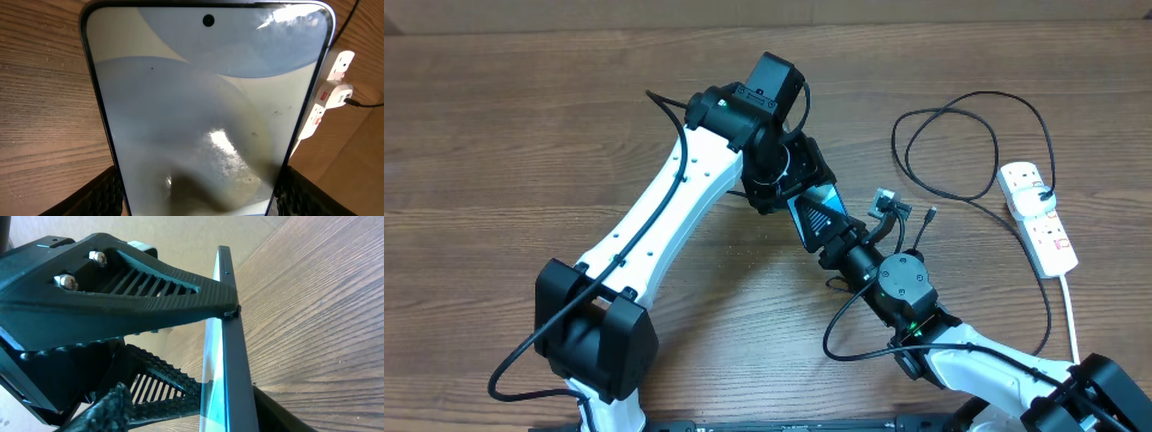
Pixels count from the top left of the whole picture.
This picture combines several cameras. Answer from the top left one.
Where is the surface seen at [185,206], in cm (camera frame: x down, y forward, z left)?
(4.8, 9.6, 0.3)

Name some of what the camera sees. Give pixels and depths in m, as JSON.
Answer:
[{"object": "white plug", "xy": [339, 95], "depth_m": 0.360}, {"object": "small red switch", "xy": [318, 120], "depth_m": 0.434}]

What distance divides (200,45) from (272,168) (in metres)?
0.062

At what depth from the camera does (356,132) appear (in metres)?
0.664

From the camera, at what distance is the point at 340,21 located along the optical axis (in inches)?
13.57

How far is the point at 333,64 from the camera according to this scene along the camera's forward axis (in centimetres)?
36.0

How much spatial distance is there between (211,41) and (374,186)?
33.98 inches

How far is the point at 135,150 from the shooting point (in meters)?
0.082

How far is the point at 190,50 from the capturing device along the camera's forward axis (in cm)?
6.3

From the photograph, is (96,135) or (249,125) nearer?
(249,125)

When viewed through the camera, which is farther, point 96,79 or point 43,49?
point 43,49

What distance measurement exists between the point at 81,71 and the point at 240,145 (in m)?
0.191

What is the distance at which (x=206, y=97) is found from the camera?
71mm

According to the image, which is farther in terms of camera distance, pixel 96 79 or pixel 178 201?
pixel 178 201

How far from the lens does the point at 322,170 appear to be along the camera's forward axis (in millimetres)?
711

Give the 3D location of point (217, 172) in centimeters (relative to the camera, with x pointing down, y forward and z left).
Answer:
(2.8, 8.7, -1.1)

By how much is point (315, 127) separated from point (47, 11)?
1.669 ft

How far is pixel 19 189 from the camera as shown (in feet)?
0.776
